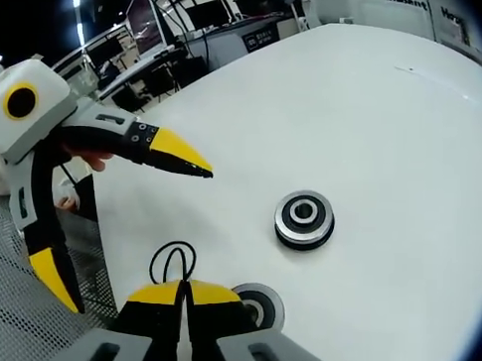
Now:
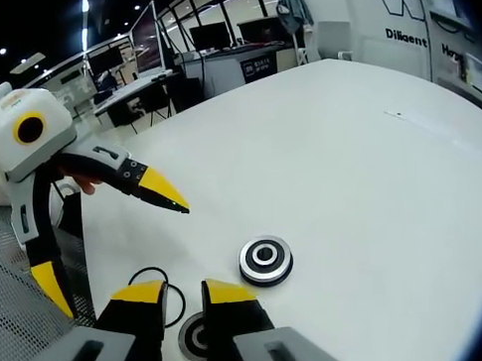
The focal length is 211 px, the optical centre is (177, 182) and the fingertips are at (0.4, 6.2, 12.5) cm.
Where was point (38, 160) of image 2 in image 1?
[35, 136]
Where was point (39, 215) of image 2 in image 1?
[39, 197]
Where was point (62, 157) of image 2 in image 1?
[62, 131]
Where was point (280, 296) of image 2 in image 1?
[325, 259]
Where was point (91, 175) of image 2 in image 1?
[98, 147]
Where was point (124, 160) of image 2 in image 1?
[131, 123]
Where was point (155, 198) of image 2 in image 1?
[172, 163]
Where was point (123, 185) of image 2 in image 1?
[134, 153]
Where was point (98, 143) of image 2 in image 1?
[101, 110]
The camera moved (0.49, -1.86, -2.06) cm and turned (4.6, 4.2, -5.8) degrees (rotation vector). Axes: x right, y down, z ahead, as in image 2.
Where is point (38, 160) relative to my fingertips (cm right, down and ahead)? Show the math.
In image 1: (35, 136)
Lens distortion: too large to triangulate
Depth by eye ≈ 15.5 cm
Right of the camera ≈ -12.2 cm
Down from the camera ≈ -1.9 cm
Offset = (right, down, depth) − fingertips = (-12.2, -1.9, 15.5) − (0.4, 6.2, 12.5) = (-12.6, -8.1, 3.0) cm
Would closing now pinch that exact spot? no
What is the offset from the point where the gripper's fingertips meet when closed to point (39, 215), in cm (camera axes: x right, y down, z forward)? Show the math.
In image 1: (39, 197)
Lens distortion: too large to triangulate
Depth by eye ≈ 15.1 cm
Right of the camera ≈ -11.8 cm
Down from the camera ≈ 2.9 cm
Offset = (right, down, depth) − fingertips = (-11.8, 2.9, 15.1) − (0.4, 6.2, 12.5) = (-12.2, -3.3, 2.6) cm
Would closing now pinch that exact spot? no
